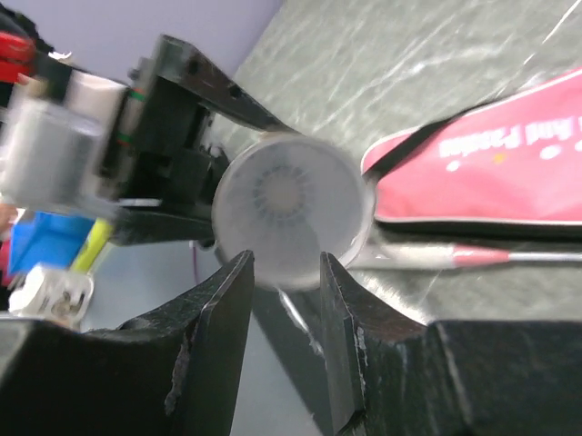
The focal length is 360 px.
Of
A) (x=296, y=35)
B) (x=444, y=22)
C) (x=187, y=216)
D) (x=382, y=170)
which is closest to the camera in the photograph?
(x=187, y=216)

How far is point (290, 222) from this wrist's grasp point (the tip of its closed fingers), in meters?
0.057

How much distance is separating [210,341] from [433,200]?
0.976 ft

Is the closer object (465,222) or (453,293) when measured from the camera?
(465,222)

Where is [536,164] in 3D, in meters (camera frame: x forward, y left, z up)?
(0.301, -0.203, 0.044)

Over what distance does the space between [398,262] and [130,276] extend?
0.587m

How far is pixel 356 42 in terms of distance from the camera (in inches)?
21.06

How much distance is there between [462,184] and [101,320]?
0.755 metres

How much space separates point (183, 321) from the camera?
3.03 inches

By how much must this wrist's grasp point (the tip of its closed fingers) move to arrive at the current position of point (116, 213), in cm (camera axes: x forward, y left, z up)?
(3.5, 8.9, 2.0)

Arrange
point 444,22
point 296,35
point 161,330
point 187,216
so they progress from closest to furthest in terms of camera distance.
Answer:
1. point 161,330
2. point 187,216
3. point 444,22
4. point 296,35

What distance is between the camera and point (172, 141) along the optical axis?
0.213 meters

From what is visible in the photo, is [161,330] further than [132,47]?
No

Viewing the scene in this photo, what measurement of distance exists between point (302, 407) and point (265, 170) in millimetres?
305

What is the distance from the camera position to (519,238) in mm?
296

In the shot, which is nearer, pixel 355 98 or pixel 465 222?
pixel 465 222

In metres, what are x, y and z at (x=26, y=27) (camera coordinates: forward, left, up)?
(0.258, 0.198, 0.138)

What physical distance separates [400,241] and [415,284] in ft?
0.153

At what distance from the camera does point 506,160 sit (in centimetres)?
31.7

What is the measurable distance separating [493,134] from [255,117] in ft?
0.762

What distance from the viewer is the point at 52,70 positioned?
0.128 m

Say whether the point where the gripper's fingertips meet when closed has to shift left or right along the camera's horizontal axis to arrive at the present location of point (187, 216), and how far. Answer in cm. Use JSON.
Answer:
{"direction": "left", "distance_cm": 6.2}

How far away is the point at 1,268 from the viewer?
117.9cm

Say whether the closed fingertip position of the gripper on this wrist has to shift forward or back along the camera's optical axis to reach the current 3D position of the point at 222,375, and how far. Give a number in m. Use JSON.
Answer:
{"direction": "back", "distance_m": 0.052}

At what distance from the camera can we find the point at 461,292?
1.092 ft

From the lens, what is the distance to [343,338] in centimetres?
7.6

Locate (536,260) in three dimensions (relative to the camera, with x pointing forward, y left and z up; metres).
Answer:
(0.296, -0.200, -0.037)
